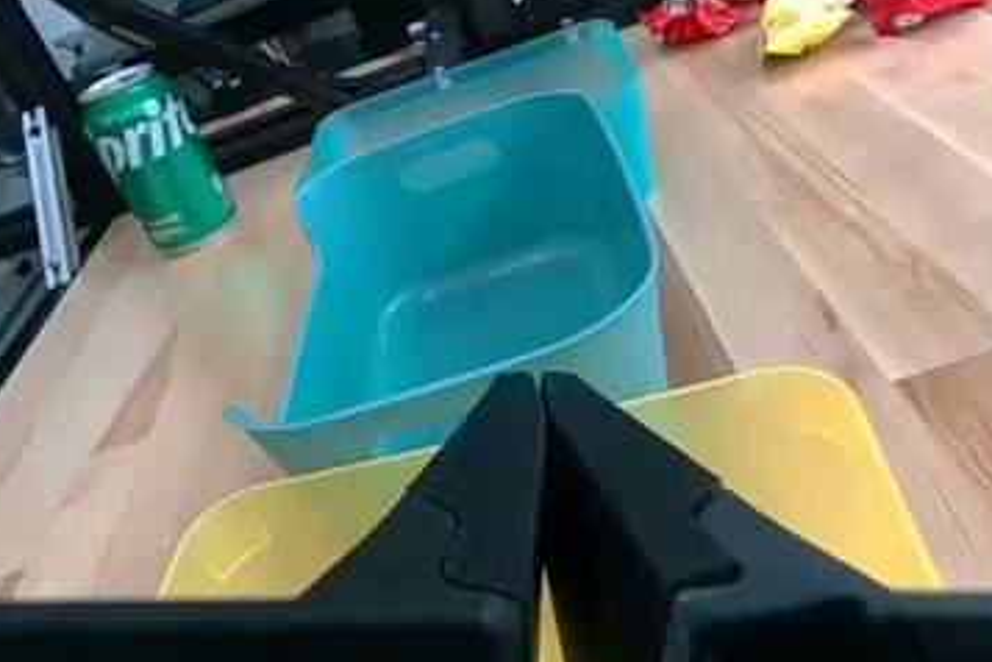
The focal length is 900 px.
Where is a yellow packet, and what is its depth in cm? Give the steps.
Pixel: (807, 18)
Edge pixels: (762, 22), (843, 22)
Size in the image = 843 - 762 = 81 px
True size ≈ 4.9 cm
Distance from the camera = focal length * true size / size in the image = 900 * 4.9 / 81 = 54.4 cm
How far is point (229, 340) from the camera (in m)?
0.500
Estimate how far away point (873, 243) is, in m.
0.371
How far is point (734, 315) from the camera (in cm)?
36.4
